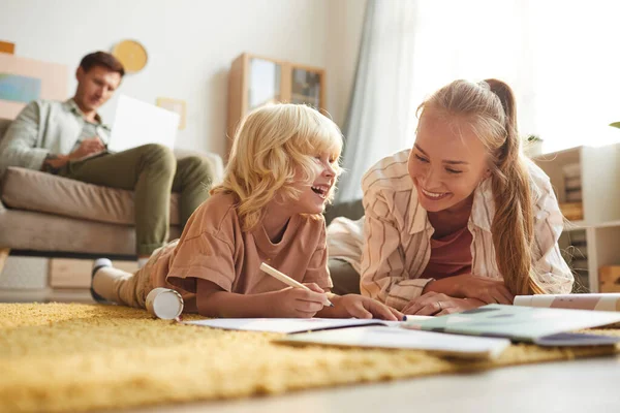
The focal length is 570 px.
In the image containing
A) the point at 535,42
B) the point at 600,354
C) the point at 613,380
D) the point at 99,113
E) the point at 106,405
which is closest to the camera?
the point at 106,405

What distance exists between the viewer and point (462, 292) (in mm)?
1098

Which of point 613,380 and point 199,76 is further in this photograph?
point 199,76

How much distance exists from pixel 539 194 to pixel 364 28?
280 cm

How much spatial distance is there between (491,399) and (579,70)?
2.27 meters

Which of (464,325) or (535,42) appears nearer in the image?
(464,325)

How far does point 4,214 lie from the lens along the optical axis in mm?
1941

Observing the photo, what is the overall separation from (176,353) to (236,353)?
0.17 feet

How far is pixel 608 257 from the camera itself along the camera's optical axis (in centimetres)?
202

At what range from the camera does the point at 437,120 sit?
1.14 meters

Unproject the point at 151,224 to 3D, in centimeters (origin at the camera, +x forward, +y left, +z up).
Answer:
(195, 54, -6)

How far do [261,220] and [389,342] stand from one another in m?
0.62

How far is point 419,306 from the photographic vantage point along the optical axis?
102 cm

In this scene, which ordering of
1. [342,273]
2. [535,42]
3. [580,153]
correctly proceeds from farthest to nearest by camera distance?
1. [535,42]
2. [580,153]
3. [342,273]

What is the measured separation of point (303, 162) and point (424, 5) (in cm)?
255

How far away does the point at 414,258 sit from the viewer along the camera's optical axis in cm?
128

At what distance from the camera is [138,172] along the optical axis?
6.88ft

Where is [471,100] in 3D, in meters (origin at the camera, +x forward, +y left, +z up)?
(1.15, -0.32, 0.21)

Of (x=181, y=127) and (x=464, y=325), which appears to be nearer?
(x=464, y=325)

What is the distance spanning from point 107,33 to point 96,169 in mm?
1640

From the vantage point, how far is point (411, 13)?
342 cm

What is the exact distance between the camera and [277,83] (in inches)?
146

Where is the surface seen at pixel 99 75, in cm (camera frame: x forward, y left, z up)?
(249, 91, 57)
